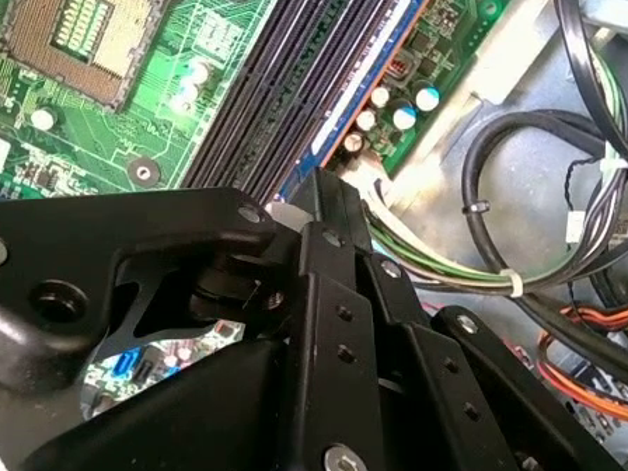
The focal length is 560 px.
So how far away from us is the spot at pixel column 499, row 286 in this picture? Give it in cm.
17.0 cm

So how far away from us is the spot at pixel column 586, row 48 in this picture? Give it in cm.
15.7 cm

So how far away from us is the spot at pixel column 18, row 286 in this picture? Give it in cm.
6.7 cm

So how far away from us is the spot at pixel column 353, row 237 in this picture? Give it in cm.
13.6 cm

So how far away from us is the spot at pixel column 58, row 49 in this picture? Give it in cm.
17.9 cm

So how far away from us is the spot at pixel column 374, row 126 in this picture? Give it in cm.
19.7 cm

